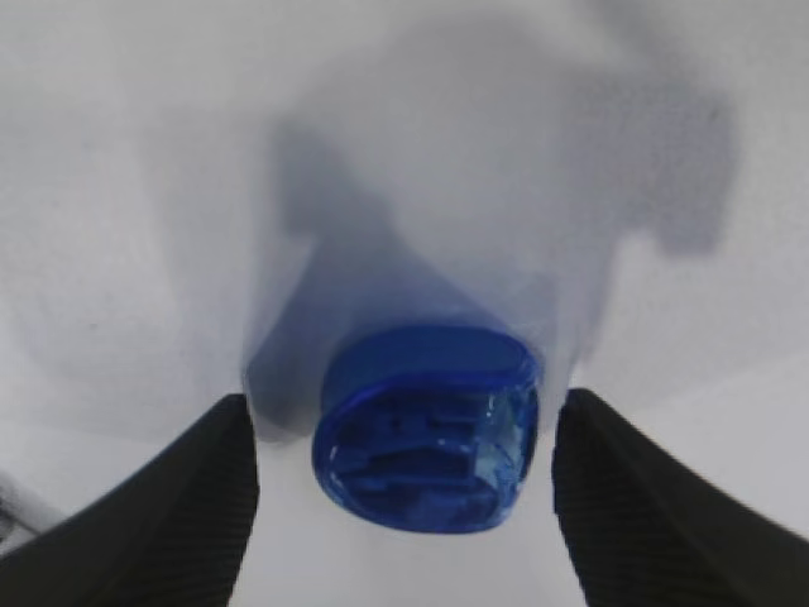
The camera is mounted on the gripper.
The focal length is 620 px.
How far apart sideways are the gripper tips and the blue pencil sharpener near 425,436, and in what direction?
right by 4 millimetres
